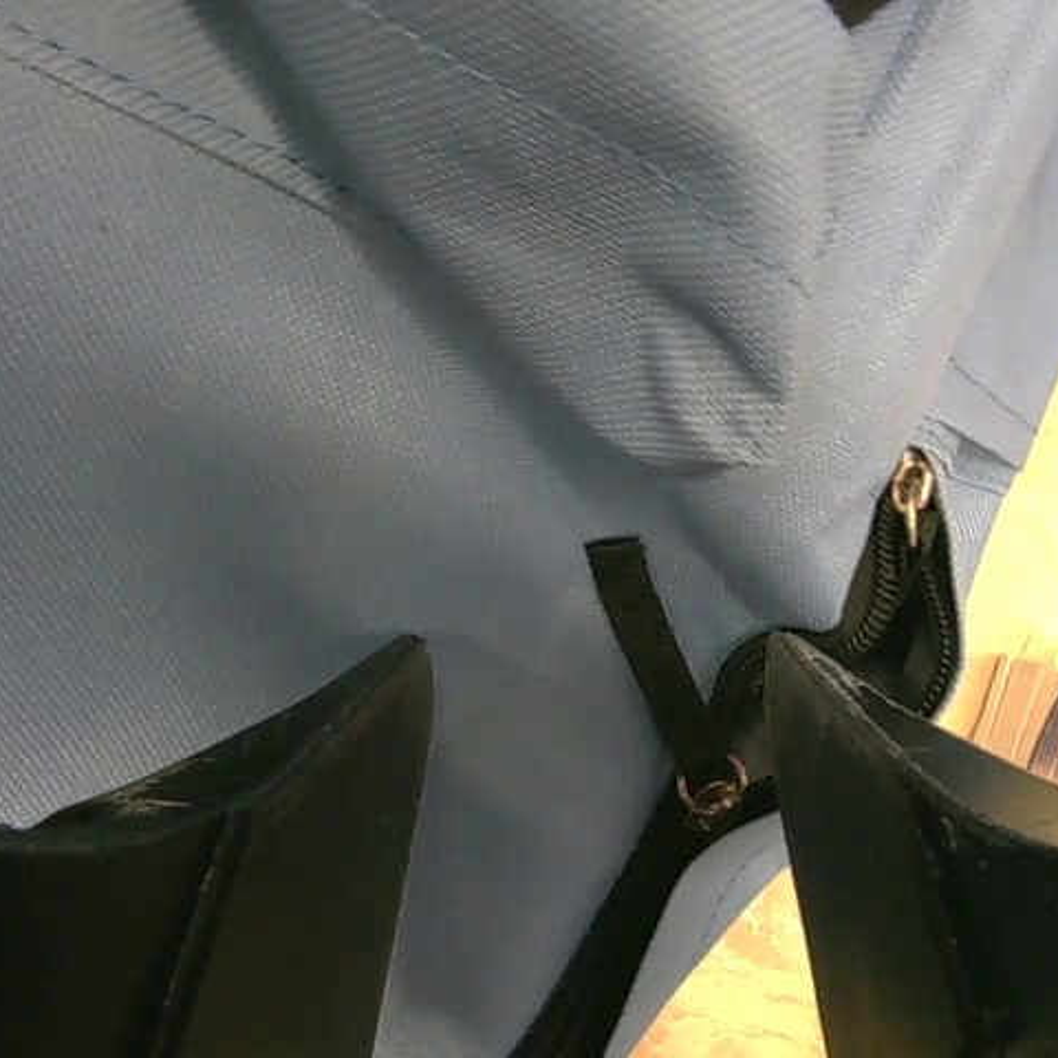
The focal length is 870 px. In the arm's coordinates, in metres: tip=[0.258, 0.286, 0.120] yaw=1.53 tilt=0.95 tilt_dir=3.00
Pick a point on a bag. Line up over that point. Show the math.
Bag: at (305, 318)
Where the gripper would land: (593, 645)
Error right in the picture ≈ -0.045 m
Error up in the picture ≈ 0.047 m
Picture right, in the arm's axes = (cos(yaw), sin(yaw)) = (cos(1.53), sin(1.53)) = (0.041, 0.999)
Picture up, in the arm's axes = (-sin(yaw), cos(yaw)) = (-0.999, 0.041)
Move = error right × picture right + error up × picture up = -0.045 × (0.041, 0.999) + 0.047 × (-0.999, 0.041) = (-0.049, -0.043) m
Goal = tip + move = (0.258, 0.286) + (-0.049, -0.043) = (0.209, 0.243) m
Length of the move = √((-0.049)² + (-0.043)²) = 0.065 m
Lined up to begin with (within 0.02 m)? 0.065 ≥ 0.02, so no
